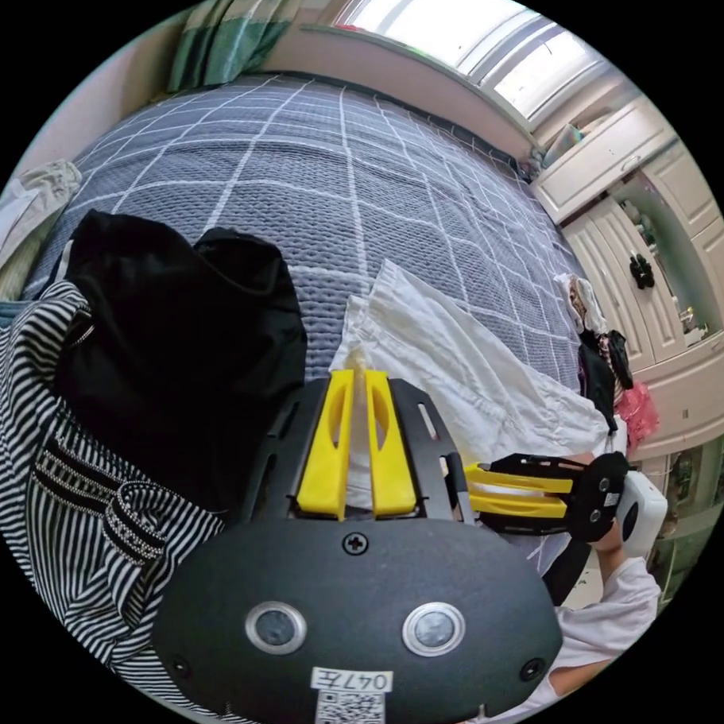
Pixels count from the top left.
How far away from the viewer does the surface at (199,207) sit in meters? Roughly is fine. Answer in a sentence.
The camera is 0.19 meters from the surface at (199,207).
The surface at (360,276) or the surface at (503,275): which one is nearer the camera? Answer in a sentence.
The surface at (360,276) sits closer.
Okay, the surface at (458,319) versus the surface at (254,332): which one's closer to the camera? Tell me briefly.
Should be the surface at (254,332).
